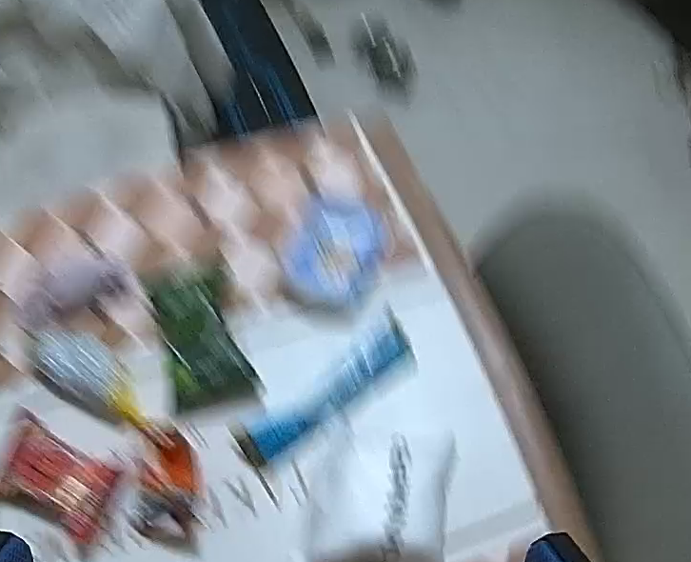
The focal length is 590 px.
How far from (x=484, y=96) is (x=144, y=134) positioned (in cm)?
108.8

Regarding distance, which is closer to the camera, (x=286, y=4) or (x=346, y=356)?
(x=346, y=356)

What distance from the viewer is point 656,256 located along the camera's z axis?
4.677 ft

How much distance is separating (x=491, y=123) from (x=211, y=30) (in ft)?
2.811

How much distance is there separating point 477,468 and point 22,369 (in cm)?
41.3

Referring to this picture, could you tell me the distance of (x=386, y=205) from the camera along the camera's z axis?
1.894ft

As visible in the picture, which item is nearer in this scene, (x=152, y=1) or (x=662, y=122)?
(x=152, y=1)

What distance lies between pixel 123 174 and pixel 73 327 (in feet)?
1.793

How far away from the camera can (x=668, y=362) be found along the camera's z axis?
37.3cm

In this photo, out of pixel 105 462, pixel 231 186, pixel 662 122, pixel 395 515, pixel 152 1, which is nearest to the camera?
pixel 395 515

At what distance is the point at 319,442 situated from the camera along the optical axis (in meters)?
0.453

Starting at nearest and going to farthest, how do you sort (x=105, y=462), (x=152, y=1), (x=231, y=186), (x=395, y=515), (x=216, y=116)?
(x=395, y=515) < (x=105, y=462) < (x=231, y=186) < (x=152, y=1) < (x=216, y=116)

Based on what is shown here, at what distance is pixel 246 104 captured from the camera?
4.868ft

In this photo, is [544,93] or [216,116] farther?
[544,93]

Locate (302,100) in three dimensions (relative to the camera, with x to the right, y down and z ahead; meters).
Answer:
(-0.105, -0.480, 1.504)

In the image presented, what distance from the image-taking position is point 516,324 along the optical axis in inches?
19.79

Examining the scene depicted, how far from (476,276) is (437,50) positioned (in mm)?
1513

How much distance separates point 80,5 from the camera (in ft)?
3.071

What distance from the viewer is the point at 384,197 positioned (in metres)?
0.582

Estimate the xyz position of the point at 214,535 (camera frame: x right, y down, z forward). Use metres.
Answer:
(-0.099, 0.195, 0.412)

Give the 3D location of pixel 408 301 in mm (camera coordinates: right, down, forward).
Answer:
(56, 18, 522)

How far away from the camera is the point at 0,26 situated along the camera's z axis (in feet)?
2.979

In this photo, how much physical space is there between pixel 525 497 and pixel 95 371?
0.368 metres
